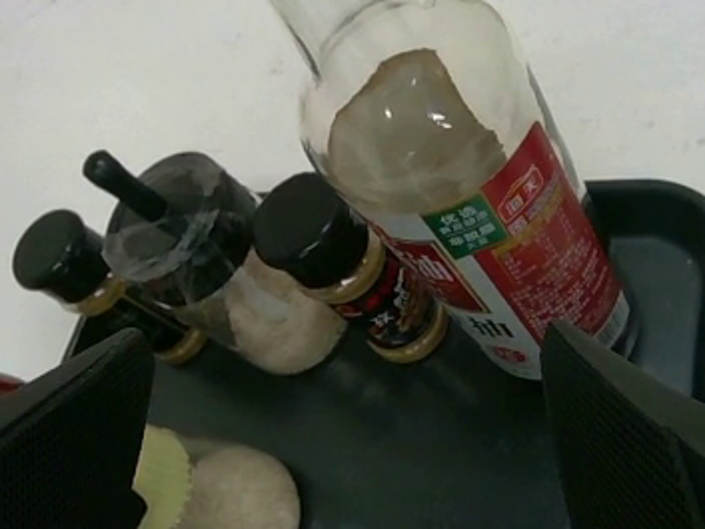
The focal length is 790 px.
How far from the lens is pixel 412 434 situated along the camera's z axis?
34.8cm

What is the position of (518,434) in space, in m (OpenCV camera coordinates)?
(0.068, 0.070, 0.324)

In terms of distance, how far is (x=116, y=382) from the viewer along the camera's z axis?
0.428ft

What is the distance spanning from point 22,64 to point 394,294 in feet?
1.691

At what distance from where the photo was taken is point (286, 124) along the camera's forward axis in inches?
19.08

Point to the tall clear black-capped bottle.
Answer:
(408, 114)

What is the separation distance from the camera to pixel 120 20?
0.645 m

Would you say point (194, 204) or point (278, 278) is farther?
point (278, 278)

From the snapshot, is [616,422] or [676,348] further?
[676,348]

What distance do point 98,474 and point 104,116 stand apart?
1.668ft

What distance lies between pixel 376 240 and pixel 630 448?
0.212 meters

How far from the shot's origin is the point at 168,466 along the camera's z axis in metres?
0.291

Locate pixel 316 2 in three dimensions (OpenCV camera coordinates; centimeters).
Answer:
(-0.8, -5.7, 17.0)

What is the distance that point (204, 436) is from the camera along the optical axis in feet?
1.320

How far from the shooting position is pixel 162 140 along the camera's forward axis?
0.539 m

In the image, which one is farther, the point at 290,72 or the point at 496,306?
the point at 290,72

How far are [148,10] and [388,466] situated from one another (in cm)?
44.7

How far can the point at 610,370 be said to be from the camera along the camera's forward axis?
0.376 feet
